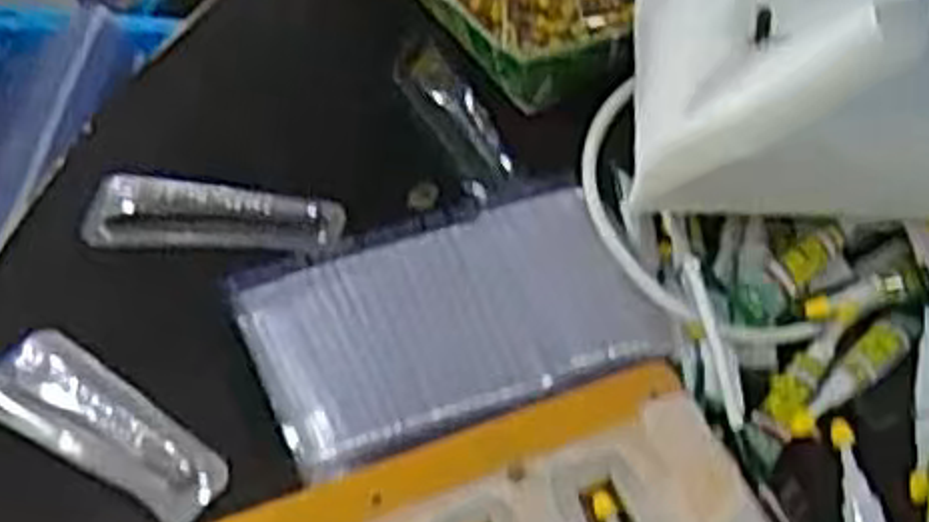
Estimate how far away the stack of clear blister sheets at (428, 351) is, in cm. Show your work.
Opposite edges: (264, 392), (619, 266)
Actual size ≈ 13.8 cm
Size in the image = √((619 - 264)² + (392 - 266)²) = 377 px
Focal length ≈ 1300 px
Depth = focal length × actual size / size in the image = 1300 × 13.8 / 377 = 47.6 cm
